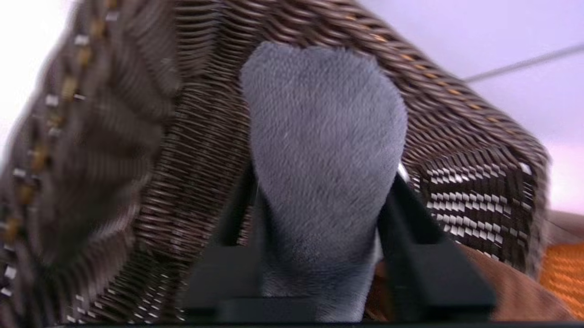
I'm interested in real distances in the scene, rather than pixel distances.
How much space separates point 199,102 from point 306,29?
93 mm

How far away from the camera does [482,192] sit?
0.784ft

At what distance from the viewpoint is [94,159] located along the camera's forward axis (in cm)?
12.3

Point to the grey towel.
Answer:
[323, 151]

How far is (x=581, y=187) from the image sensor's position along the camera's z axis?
0.272 metres

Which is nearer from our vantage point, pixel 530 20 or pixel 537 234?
pixel 530 20

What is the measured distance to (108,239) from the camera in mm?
154

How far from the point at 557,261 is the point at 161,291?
473mm

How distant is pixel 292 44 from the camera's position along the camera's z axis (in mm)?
165

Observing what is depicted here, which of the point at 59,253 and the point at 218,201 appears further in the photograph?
the point at 218,201

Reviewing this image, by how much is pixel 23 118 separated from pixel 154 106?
0.277 feet

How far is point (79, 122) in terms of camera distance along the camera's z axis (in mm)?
99

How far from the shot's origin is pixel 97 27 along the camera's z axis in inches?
3.92

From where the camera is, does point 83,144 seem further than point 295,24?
No

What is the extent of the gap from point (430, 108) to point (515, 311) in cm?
11.7

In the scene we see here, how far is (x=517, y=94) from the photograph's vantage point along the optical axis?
173mm

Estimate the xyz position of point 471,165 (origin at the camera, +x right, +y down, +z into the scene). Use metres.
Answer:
(0.151, 0.003, 0.241)

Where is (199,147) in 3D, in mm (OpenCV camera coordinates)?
(-63, -10, 205)
